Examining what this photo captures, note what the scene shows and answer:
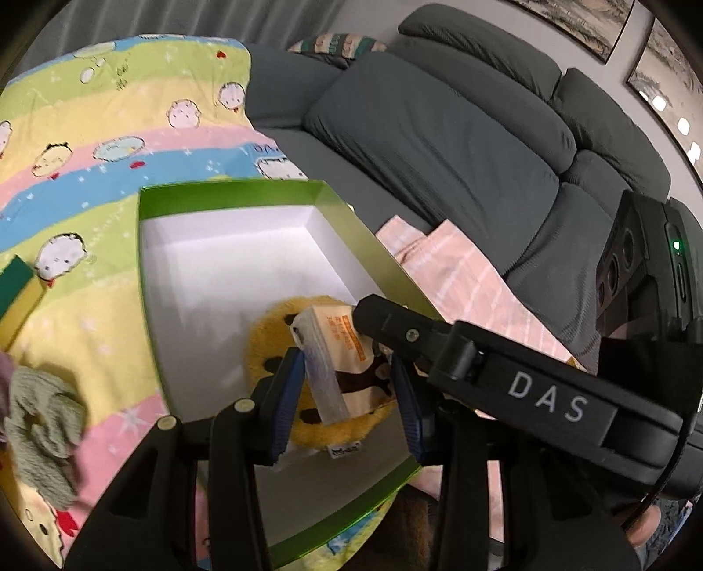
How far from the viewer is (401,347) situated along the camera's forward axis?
0.09 m

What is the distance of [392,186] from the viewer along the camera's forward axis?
59.6 centimetres

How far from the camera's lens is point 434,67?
57.4 cm

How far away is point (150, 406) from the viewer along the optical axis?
13.6 cm

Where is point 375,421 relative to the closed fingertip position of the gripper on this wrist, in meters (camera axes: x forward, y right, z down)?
(0.047, 0.016, 0.062)

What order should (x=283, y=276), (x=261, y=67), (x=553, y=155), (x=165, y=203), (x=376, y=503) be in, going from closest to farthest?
(x=376, y=503) → (x=165, y=203) → (x=283, y=276) → (x=261, y=67) → (x=553, y=155)

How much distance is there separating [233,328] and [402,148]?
21.43 inches

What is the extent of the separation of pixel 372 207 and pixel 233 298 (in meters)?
0.37

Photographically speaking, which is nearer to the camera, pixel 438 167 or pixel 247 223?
pixel 247 223

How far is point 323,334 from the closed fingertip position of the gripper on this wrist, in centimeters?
3.0

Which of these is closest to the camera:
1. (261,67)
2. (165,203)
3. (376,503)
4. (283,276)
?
(376,503)

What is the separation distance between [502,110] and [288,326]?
779 millimetres

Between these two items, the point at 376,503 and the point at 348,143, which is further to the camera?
the point at 348,143

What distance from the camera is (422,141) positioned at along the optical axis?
1.798 ft

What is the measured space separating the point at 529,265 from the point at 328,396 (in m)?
0.63

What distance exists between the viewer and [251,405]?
7.2 cm

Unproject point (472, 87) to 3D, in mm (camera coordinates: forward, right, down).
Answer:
(552, 341, -570)

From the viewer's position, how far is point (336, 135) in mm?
614

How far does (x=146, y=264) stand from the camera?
0.20 metres

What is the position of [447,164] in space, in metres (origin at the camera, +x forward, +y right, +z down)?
(0.540, 0.215, -0.282)

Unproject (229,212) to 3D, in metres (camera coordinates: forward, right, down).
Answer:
(0.244, -0.124, -0.076)

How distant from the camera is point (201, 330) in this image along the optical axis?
18.9cm

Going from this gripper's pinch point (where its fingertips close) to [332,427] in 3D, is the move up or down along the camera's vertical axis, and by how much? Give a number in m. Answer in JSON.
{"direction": "down", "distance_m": 0.057}

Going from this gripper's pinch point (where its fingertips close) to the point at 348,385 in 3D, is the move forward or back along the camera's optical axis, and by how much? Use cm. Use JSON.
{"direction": "back", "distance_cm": 2.6}

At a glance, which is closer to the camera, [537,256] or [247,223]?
[247,223]

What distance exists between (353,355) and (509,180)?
2.031 feet

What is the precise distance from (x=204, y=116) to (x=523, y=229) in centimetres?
76.4
